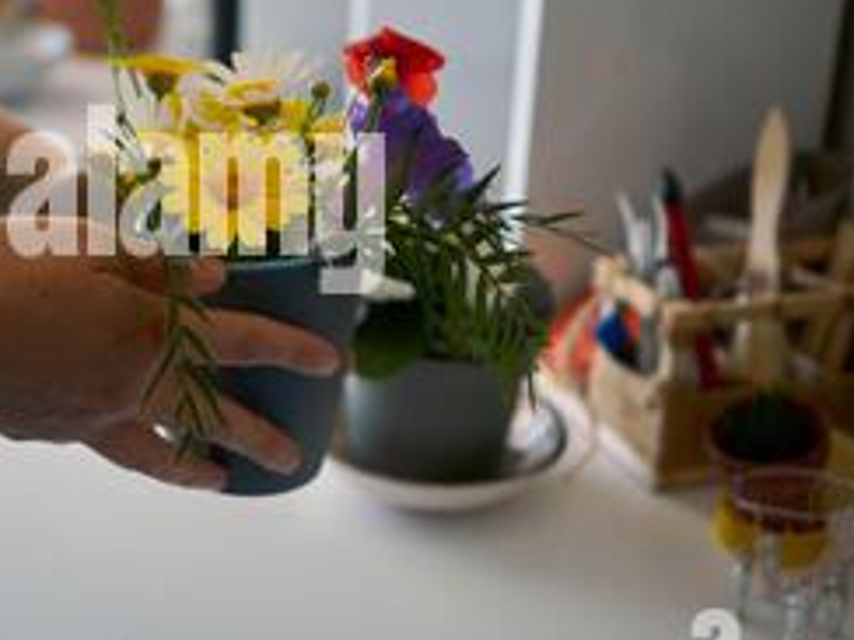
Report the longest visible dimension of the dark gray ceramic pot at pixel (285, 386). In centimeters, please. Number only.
11

